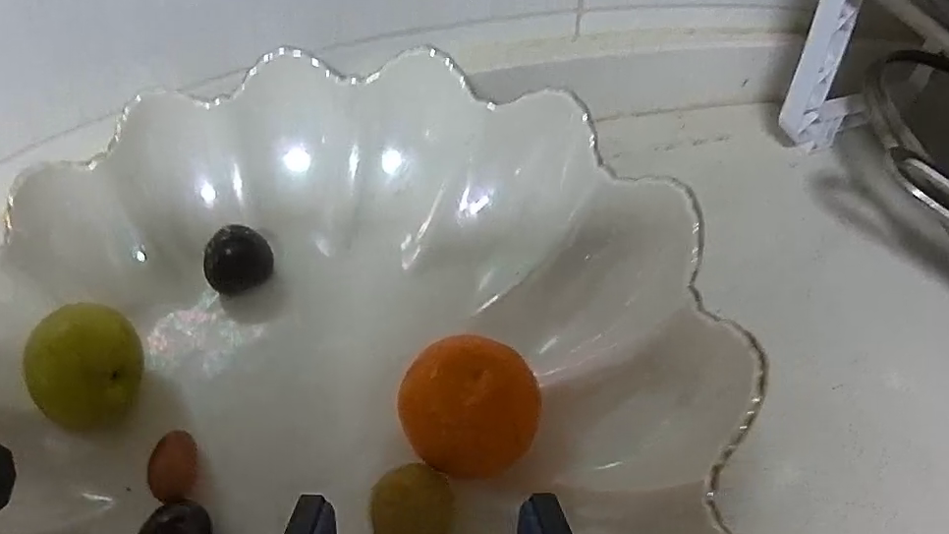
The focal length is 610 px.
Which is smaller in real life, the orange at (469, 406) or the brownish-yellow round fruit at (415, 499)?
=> brownish-yellow round fruit
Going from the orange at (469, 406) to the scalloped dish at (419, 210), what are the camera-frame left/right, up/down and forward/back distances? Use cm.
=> left: 1.5 / up: 7.3 / forward: 6.6
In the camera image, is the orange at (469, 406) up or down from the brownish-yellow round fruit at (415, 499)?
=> up
